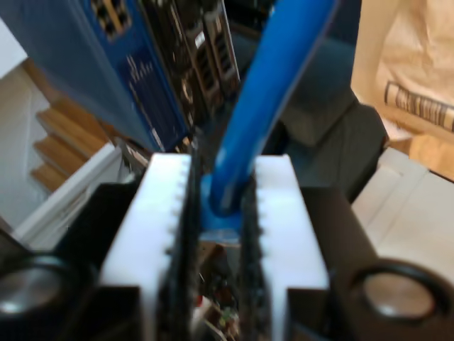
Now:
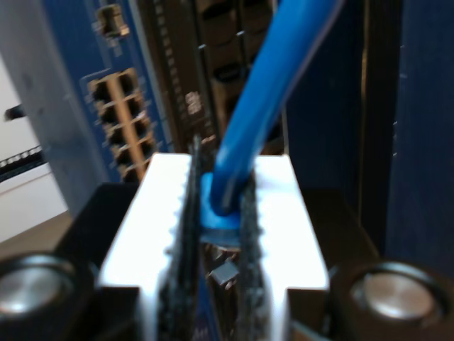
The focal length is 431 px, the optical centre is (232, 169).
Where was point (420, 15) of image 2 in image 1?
out of view
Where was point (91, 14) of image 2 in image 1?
out of view
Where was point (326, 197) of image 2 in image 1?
on the gripper
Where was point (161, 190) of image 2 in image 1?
moved
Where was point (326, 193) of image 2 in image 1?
on the gripper
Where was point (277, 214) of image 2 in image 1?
moved
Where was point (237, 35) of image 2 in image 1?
out of view
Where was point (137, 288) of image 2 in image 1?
on the gripper
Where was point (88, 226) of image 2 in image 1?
on the gripper
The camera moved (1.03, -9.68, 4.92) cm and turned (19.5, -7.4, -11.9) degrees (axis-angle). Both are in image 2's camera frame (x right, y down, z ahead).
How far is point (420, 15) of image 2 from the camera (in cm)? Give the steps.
In image 1: out of view, so can't triangulate
Depth by eye: about 34.1 cm
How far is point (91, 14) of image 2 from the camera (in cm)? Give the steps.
In image 1: out of view, so can't triangulate
Depth by eye: about 21.6 cm
